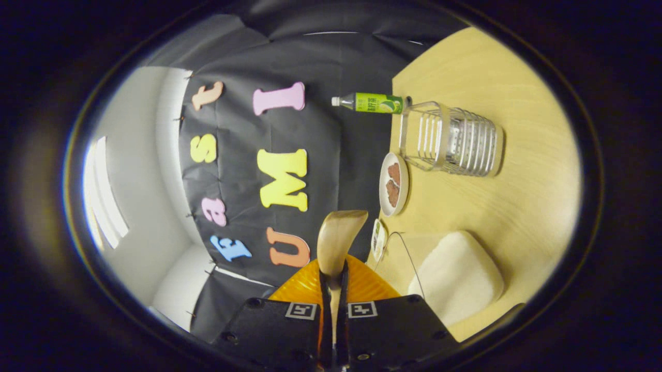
depth at the surface at (350,124) - 27.3 inches.
farther from viewpoint the wooden spoon near (339,239) vs the surface at (219,168) - The surface at (219,168).
camera range to the green bottle near (369,102) - 15.1 inches.
